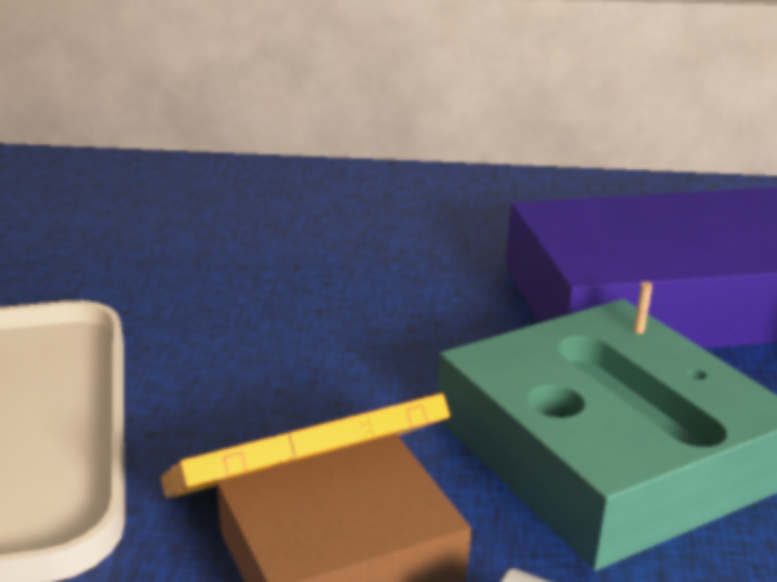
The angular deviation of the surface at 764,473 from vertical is 0 degrees.
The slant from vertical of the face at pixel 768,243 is 90 degrees.
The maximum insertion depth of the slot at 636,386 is 1.7 cm.
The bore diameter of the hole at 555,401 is 2.9 cm.
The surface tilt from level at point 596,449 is 0 degrees.
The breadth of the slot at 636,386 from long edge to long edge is 3.0 cm.
